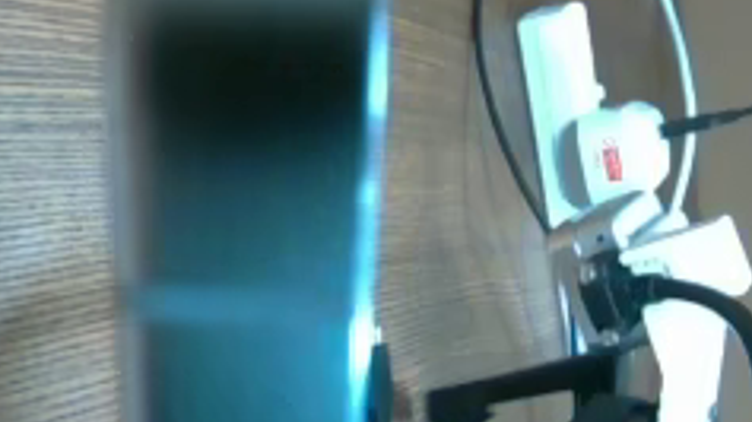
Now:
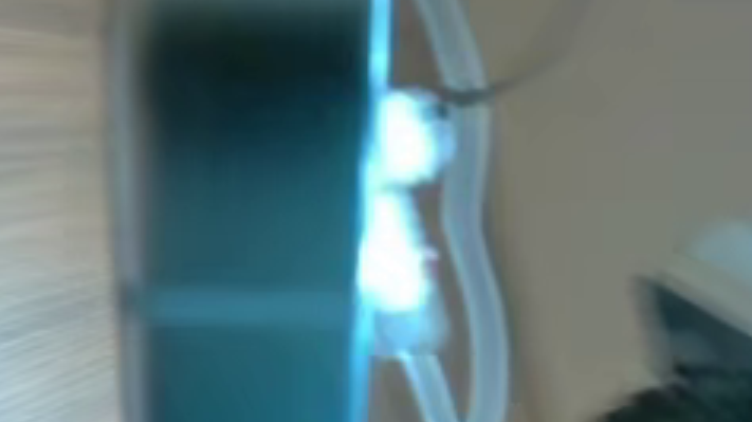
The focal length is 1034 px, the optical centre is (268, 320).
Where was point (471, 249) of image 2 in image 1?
hidden
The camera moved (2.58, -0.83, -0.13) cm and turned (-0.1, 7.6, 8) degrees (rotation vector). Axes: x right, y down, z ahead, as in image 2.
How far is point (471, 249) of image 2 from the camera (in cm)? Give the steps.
In image 1: hidden, so can't triangulate
Depth by eye ≈ 79.7 cm
